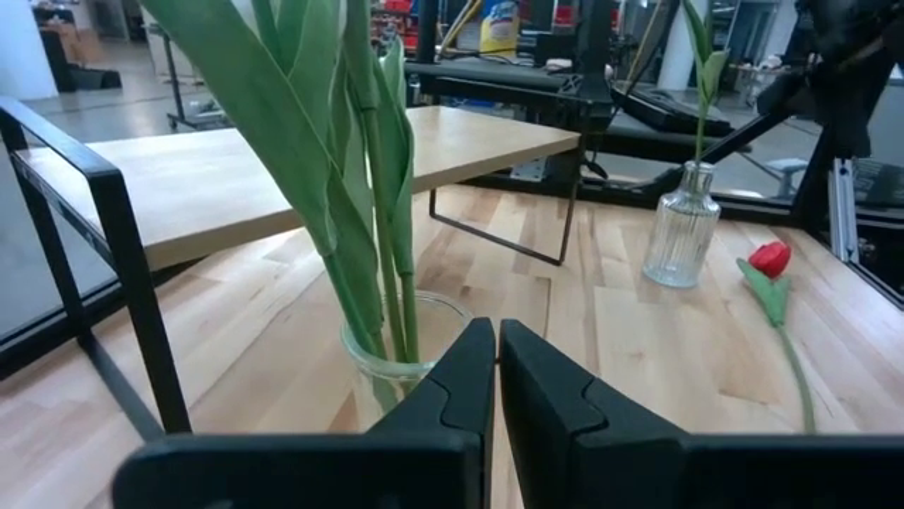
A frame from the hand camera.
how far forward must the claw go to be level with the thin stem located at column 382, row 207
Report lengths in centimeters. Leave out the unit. 6.1
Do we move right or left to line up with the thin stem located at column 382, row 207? left
